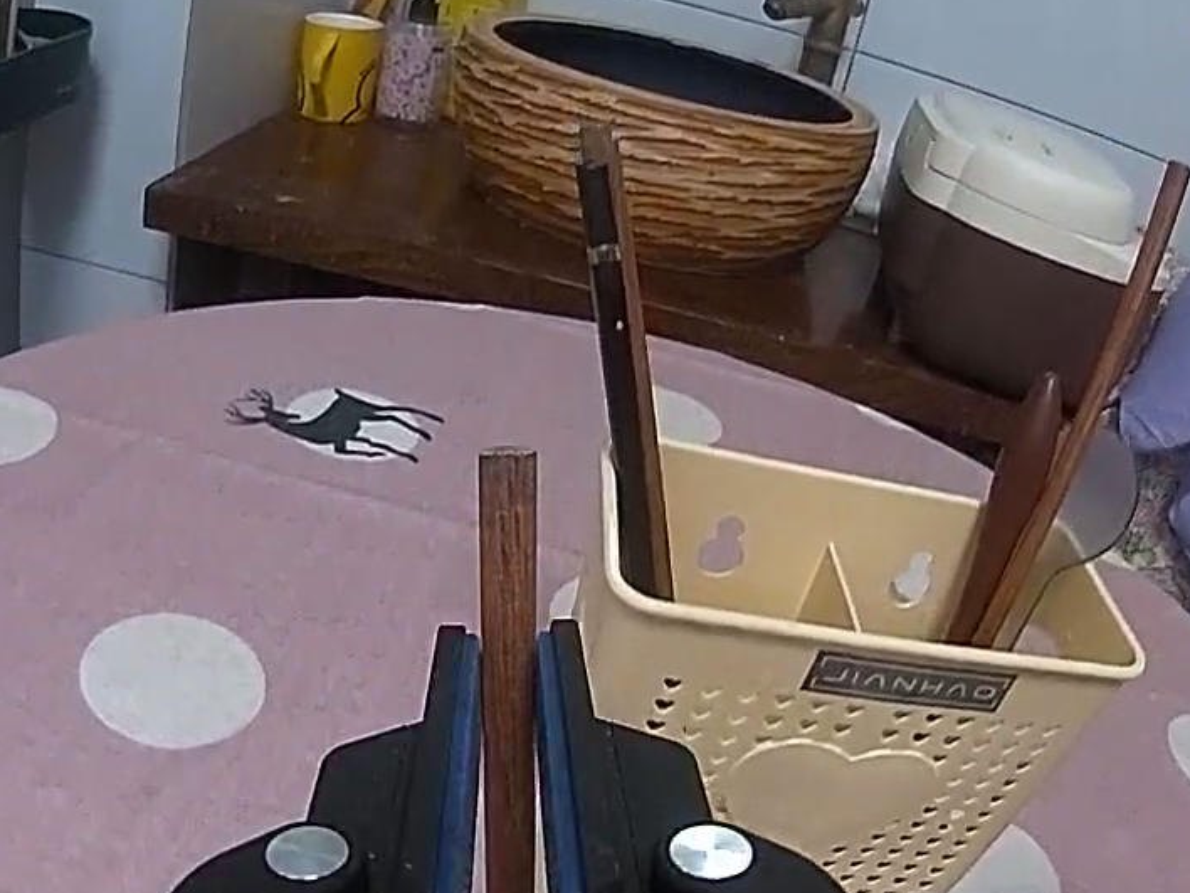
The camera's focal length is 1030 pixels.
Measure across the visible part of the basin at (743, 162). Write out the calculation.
True span: about 34.6 cm
Opposite edges: (452, 91), (849, 205)
Span in pixels = sqrt((849 - 452)^2 + (205 - 91)^2) = 413 px
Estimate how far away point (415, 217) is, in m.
0.832
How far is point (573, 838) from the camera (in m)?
0.079
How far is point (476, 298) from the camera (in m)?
0.786
